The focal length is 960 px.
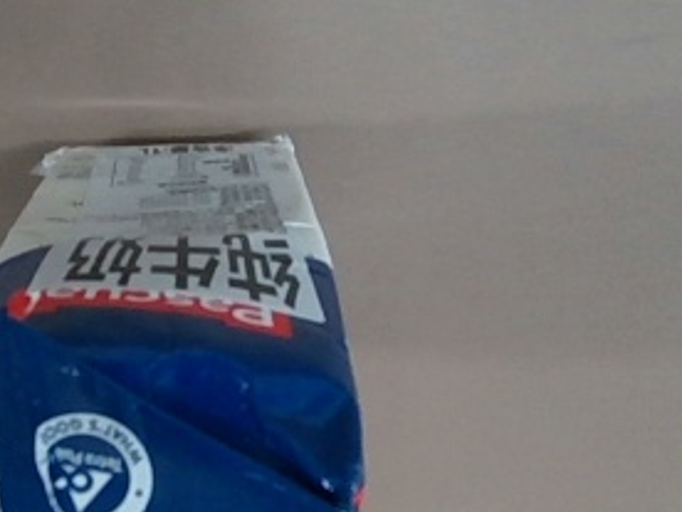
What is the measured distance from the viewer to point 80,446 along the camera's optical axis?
124 mm

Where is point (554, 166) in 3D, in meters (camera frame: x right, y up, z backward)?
(0.068, 0.029, -0.322)

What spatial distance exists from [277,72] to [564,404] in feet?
0.532

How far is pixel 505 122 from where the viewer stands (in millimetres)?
313

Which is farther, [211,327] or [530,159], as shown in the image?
[530,159]

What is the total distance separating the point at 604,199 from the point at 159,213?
17.3 cm

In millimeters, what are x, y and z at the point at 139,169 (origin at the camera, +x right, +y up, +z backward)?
(-54, 23, -252)

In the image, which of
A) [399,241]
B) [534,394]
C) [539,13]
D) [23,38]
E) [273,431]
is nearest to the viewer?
[273,431]

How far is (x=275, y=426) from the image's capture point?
0.137 metres

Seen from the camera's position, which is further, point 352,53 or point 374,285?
point 374,285

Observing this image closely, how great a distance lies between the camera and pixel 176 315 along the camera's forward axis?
6.02 inches

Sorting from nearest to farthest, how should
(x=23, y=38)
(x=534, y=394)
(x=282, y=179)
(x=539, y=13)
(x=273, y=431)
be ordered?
1. (x=273, y=431)
2. (x=282, y=179)
3. (x=23, y=38)
4. (x=539, y=13)
5. (x=534, y=394)

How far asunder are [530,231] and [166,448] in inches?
8.73

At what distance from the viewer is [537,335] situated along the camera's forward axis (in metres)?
0.345

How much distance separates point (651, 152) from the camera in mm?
325

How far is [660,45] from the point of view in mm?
312

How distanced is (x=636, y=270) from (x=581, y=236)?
0.025 m

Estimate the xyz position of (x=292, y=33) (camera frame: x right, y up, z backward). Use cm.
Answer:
(-1.5, 6.7, -29.0)

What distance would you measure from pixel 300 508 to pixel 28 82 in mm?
196

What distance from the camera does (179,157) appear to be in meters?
0.268

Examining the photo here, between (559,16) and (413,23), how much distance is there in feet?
0.147

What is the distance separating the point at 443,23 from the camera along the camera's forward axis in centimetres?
29.7

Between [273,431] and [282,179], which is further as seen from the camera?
[282,179]
